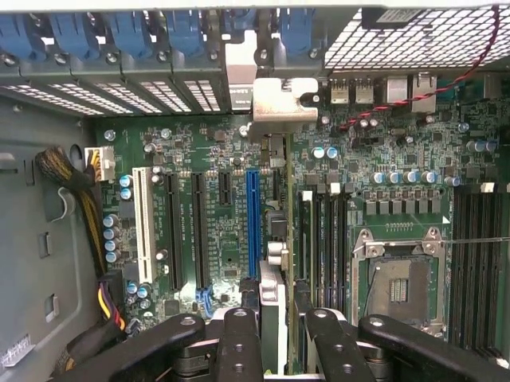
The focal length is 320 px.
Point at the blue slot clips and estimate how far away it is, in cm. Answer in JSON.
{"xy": [127, 32], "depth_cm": 11.1}
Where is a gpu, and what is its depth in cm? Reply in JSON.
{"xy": [275, 317], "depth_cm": 12.6}
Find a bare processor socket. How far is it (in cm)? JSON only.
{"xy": [398, 278], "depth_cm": 24.9}
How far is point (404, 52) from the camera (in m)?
0.17
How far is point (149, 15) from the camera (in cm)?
11.4
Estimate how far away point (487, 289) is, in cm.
25.3
